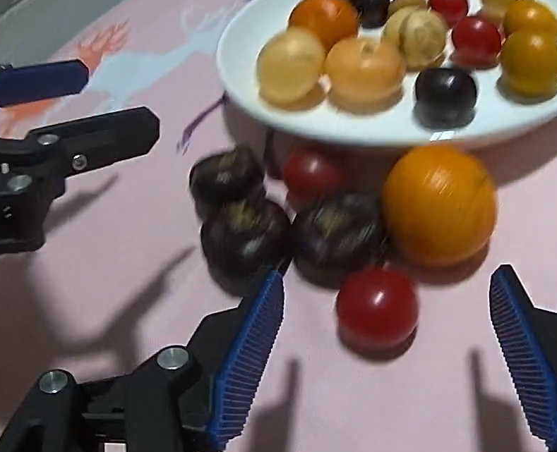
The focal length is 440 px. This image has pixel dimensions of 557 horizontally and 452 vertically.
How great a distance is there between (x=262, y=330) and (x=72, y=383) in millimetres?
49

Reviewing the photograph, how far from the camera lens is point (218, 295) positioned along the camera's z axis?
0.646ft

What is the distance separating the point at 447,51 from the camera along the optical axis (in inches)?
9.77

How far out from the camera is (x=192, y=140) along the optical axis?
276mm

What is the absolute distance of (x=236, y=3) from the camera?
40.7 centimetres

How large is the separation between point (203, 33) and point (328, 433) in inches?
13.97

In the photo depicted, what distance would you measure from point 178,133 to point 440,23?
0.603ft

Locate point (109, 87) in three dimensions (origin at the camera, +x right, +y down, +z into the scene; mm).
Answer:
(-158, -116, 359)

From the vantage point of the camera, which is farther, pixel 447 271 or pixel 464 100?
pixel 464 100

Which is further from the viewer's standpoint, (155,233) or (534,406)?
(155,233)

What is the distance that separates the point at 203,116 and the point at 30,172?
186mm

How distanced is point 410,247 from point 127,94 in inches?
11.13

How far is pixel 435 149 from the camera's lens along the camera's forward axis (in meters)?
0.16

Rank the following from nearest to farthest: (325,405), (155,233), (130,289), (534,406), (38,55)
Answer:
(534,406)
(325,405)
(130,289)
(155,233)
(38,55)

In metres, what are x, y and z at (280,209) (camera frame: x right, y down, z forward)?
(0.001, -0.008, 0.196)

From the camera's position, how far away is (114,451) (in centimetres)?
16.2

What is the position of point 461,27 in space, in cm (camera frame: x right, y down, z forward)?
(10.6, -11.9, 22.3)

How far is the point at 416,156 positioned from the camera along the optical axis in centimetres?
15.9

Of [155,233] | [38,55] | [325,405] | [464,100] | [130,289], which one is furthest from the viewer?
[38,55]

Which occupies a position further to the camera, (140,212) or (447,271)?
(140,212)

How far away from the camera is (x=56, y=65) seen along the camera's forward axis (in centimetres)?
19.7

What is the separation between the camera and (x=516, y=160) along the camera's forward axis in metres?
0.19

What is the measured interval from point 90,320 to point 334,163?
0.15 m
